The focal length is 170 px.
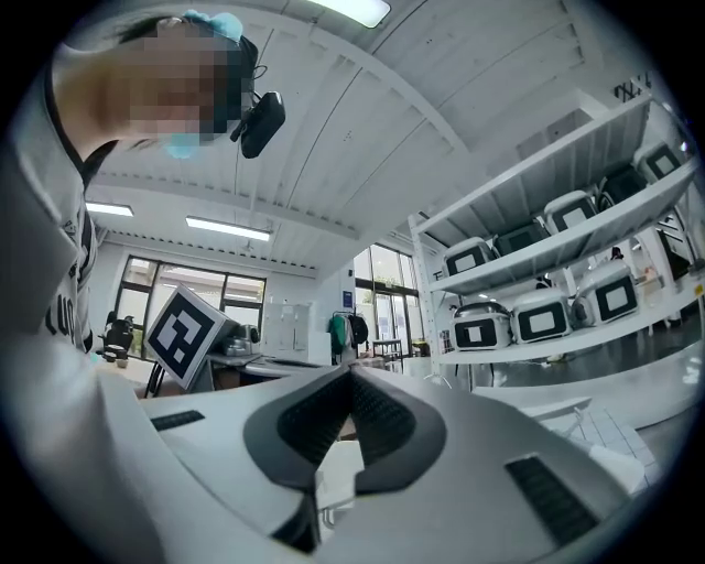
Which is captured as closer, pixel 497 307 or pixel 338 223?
pixel 497 307

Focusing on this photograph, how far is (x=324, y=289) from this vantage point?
11.426 ft

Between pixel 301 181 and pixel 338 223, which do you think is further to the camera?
pixel 338 223

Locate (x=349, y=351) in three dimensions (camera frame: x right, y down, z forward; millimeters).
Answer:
(-51, 1272, 2904)

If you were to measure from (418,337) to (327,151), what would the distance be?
14.711 feet

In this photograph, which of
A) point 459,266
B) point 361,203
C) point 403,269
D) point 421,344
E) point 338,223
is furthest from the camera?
point 403,269

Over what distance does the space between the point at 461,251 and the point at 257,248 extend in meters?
3.12

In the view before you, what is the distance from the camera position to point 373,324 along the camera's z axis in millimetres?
3718

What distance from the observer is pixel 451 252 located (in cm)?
93.5

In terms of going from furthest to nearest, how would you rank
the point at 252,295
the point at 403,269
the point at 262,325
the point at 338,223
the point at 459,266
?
the point at 403,269 > the point at 252,295 > the point at 262,325 > the point at 338,223 > the point at 459,266

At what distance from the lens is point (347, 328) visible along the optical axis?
2996mm

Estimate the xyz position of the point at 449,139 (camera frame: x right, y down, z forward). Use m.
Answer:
(0.864, -1.270, 1.075)

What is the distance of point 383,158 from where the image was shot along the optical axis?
4.729ft

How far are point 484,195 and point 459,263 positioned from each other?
417 mm

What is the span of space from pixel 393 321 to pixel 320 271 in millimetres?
2159

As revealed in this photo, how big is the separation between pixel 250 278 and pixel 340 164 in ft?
9.53

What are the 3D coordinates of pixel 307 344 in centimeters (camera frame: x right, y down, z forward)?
(-75.3, 104.5, 266.2)

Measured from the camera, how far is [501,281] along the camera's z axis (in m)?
0.91

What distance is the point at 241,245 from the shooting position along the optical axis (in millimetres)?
2695

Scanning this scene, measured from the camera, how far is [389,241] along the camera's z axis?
14.422 ft

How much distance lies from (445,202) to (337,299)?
317.9 centimetres

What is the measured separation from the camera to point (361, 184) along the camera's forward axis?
1751mm

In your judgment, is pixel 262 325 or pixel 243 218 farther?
pixel 262 325
